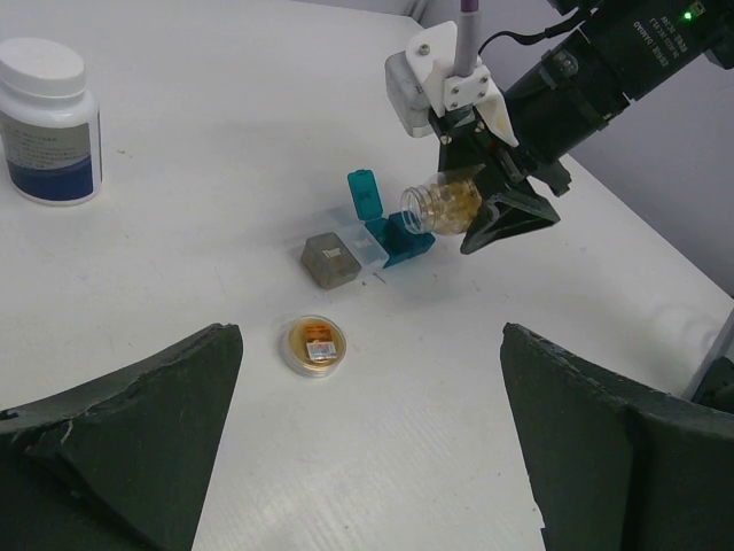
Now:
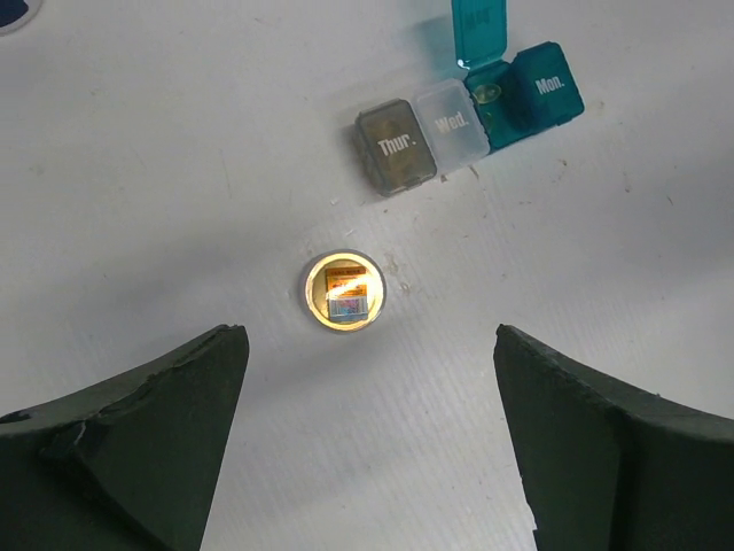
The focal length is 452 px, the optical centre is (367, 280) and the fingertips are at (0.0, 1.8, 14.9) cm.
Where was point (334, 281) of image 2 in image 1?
[308, 331]
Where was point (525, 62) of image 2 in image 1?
[396, 218]
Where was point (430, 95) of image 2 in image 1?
[347, 230]
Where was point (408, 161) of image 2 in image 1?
[342, 264]
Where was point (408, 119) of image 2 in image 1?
[337, 241]
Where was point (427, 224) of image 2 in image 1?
[359, 309]
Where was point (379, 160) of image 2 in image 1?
[324, 261]
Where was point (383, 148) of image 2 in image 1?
[326, 254]
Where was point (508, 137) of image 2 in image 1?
[396, 257]
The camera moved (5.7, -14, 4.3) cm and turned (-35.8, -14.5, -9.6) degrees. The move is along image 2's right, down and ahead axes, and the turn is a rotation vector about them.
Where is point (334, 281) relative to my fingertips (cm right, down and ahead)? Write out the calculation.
Match in image 1: (308, 331)
Lens distortion: small
Corrected for the turn = (308, 331) rotated by (35.8, 14.5, 9.6) degrees = (445, 24)
Parallax in y = 24 - 281 = -257 px
Pixels from centre = 24 - 280 = -256 px
Depth = (focal length × move down - pixels from centre × move ahead) / parallax = (452 × (-14) - (-256) × 4.3) / (-257) = (-6328 - (-1100.8)) / (-257) = -5227.2 / (-257) = 20.3 cm
Right of the camera = (x - centre x) × depth / focal length = (334 - 367) × 20.3 / 452 = -1.5 cm
Down from the camera = (y - centre y) × depth / focal length = (281 - 280) × 20.3 / 452 = 0.0 cm
Offset = (right, down, depth) - fingertips = (-1.5, 0.0, 20.3) - (0.0, 1.8, 14.9) = (-1.5, -1.8, 5.4) cm
Between the fingers? no
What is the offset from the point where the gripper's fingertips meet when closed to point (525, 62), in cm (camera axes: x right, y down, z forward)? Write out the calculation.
Match in image 1: (396, 218)
Lens distortion: small
Corrected for the turn = (396, 218) rotated by (35.8, 14.5, 9.6) degrees = (601, -147)
Parallax in y = -147 - 62 = -209 px
Pixels from centre = -147 - 280 = -427 px
Depth = (focal length × move down - pixels from centre × move ahead) / parallax = (452 × (-14) - (-427) × 4.3) / (-209) = (-6328 - (-1836.1)) / (-209) = -4491.9 / (-209) = 21.5 cm
Right of the camera ≈ 7.6 cm
Down from the camera ≈ -10.5 cm
Offset = (right, down, depth) - fingertips = (7.6, -10.5, 21.5) - (0.0, 1.8, 14.9) = (7.6, -12.3, 6.6) cm
Between the fingers? no
